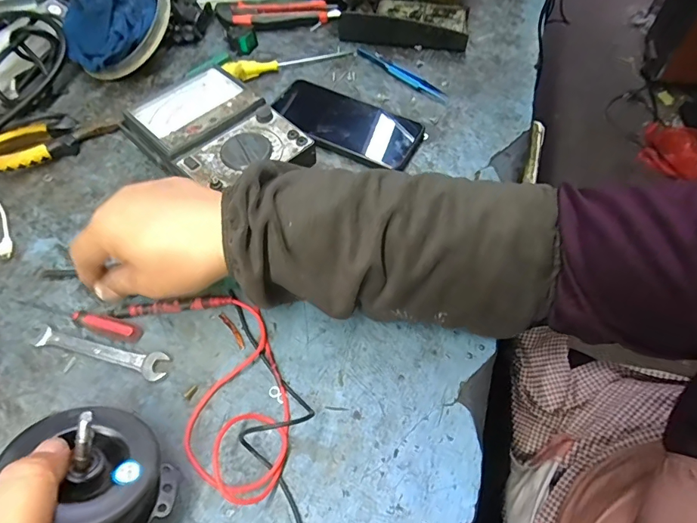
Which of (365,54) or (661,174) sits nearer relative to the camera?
(365,54)

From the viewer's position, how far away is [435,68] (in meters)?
0.523

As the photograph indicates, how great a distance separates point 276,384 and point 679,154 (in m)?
1.662

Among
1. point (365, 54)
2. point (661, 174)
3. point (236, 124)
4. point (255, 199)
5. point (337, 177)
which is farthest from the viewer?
point (661, 174)

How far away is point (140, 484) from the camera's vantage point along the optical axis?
24.1 cm

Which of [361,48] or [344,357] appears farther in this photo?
[361,48]

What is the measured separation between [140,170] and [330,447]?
0.332m

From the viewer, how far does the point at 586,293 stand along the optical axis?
0.935 ft

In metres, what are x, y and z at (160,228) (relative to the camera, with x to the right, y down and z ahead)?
(-0.128, -0.022, 0.295)

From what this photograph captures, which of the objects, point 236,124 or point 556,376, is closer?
point 236,124

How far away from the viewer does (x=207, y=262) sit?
297mm

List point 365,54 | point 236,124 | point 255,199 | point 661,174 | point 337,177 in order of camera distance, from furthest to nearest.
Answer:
point 661,174
point 365,54
point 236,124
point 337,177
point 255,199

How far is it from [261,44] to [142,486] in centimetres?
50.8

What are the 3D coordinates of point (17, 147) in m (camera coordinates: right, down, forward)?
(-0.342, -0.118, 0.448)

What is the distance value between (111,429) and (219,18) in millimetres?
517

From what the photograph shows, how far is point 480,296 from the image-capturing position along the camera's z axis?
303mm

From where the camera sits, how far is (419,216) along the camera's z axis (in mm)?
296

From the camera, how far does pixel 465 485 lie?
289mm

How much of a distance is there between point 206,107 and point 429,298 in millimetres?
297

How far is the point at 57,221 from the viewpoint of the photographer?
41.1 centimetres

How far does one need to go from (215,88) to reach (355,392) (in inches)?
13.25

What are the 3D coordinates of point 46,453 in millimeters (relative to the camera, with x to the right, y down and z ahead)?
(-155, 98, 222)

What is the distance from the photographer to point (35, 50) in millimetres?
524
